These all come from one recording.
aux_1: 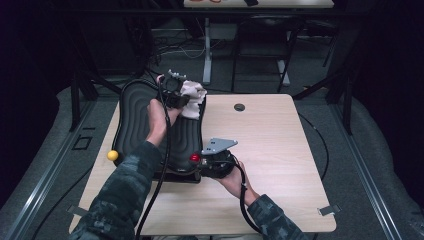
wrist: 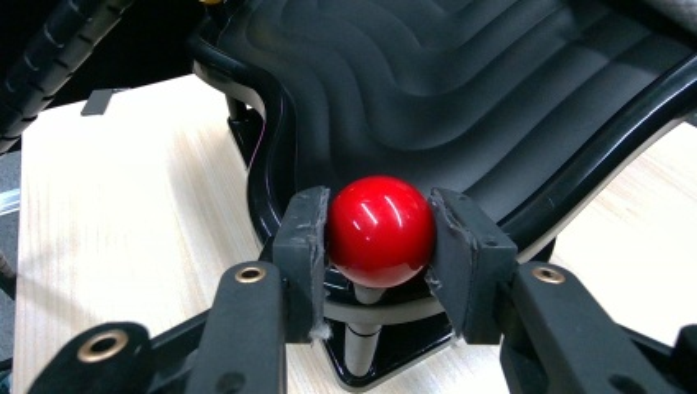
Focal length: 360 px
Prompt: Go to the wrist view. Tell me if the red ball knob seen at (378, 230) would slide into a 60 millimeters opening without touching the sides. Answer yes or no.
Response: Yes.

